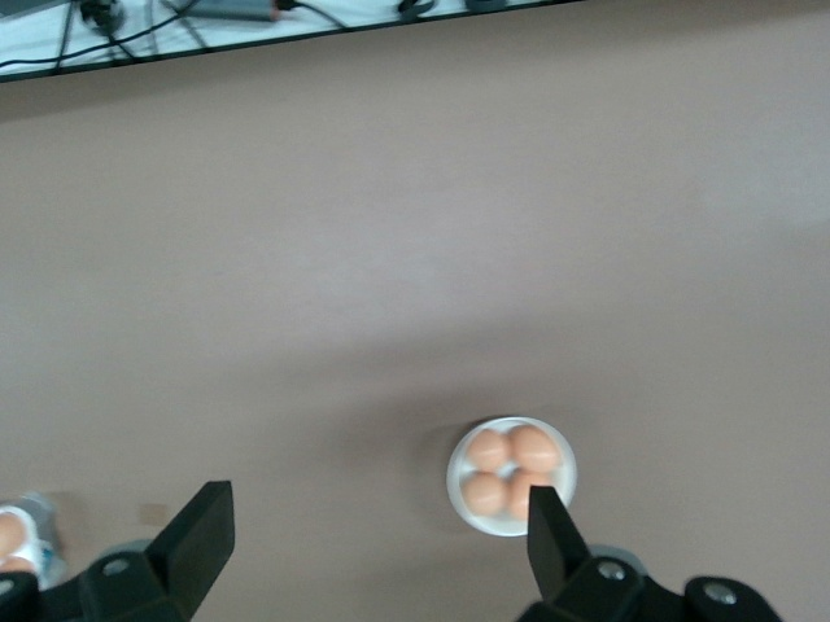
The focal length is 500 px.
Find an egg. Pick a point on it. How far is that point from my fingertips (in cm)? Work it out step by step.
Where the fingertips would meet: at (385, 495), depth ≈ 16.4 cm
Egg: at (537, 454), depth ≈ 48.5 cm
Forward = object depth − fingertip depth = 48.5 − 16.4 = 32.1 cm
Right of the fingertips ≈ 12.6 cm
Down from the fingertips ≈ 7.7 cm
Distance = √(forward² + right² + down²) = √(32.1² + 12.6² + 7.7²) = 35.3 cm
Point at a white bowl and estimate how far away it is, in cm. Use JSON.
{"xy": [506, 525], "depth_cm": 49.7}
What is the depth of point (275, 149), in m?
0.512
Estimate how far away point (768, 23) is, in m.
0.529
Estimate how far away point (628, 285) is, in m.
0.534
